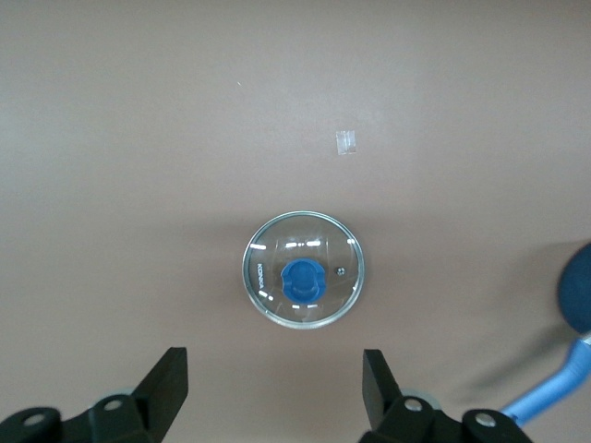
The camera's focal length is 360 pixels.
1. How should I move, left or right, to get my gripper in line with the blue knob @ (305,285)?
right
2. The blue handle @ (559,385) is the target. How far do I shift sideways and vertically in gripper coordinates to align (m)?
0.327 right and 0.155 down
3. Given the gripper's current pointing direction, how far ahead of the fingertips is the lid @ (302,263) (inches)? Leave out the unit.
11.3
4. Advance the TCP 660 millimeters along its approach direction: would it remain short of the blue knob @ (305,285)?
no
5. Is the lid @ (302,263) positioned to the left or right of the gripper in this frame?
right
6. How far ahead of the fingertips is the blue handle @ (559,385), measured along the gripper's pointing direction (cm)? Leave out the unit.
25.5
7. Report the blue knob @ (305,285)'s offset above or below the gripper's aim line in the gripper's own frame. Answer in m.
0.040 down
